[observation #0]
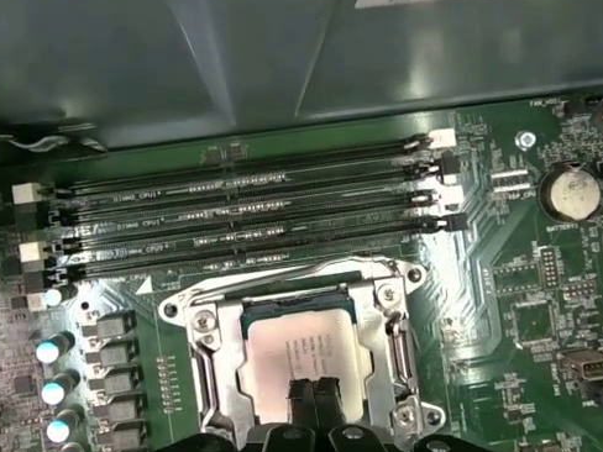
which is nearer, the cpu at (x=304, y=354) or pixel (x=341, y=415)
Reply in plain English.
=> It looks like pixel (x=341, y=415) is nearer.
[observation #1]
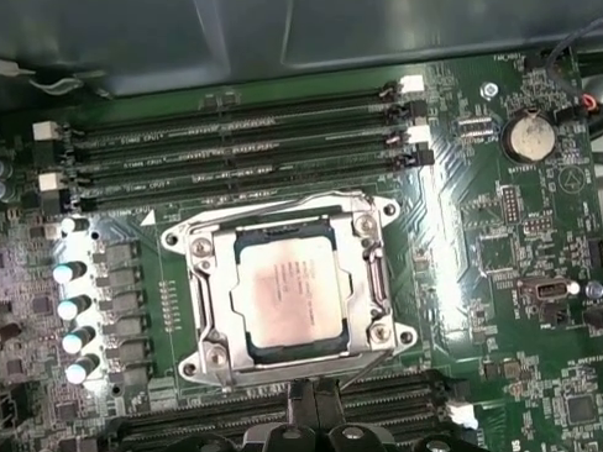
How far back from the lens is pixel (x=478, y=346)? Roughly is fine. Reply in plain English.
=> It's 22 cm away.
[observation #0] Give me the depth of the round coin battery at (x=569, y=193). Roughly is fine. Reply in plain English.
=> It's roughly 19 cm from the lens.
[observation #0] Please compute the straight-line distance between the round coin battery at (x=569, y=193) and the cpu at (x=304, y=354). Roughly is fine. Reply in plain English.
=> Approximately 12 cm.
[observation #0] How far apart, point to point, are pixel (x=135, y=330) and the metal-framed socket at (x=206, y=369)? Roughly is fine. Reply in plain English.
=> Around 3 cm, point to point.
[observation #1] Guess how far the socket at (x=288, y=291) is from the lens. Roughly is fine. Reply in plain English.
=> Depth: 21 cm.
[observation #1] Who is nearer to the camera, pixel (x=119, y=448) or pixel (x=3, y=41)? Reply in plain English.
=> Pixel (x=3, y=41), I think.
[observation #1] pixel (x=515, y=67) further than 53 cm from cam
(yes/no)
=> no
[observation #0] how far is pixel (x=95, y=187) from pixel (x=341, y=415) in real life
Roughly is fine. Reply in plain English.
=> Roughly 12 cm.
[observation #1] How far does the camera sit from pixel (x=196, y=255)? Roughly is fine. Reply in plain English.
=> Approximately 20 cm.
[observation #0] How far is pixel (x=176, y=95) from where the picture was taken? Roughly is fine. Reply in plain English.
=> About 13 cm.
